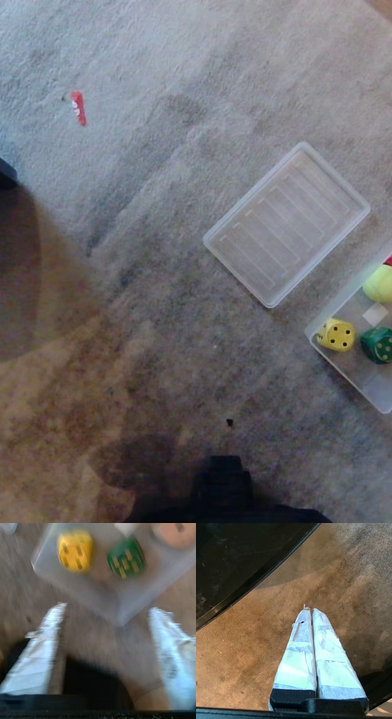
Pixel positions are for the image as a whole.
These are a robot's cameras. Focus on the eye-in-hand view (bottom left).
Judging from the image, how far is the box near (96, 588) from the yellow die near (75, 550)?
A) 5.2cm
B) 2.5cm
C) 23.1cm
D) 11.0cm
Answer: D
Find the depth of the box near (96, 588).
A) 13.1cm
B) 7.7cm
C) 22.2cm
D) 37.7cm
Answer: D
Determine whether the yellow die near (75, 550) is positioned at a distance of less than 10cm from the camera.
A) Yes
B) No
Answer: B
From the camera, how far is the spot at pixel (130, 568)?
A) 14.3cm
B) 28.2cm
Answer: B
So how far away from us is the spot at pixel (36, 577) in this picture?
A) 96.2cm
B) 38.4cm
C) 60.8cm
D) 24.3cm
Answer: B
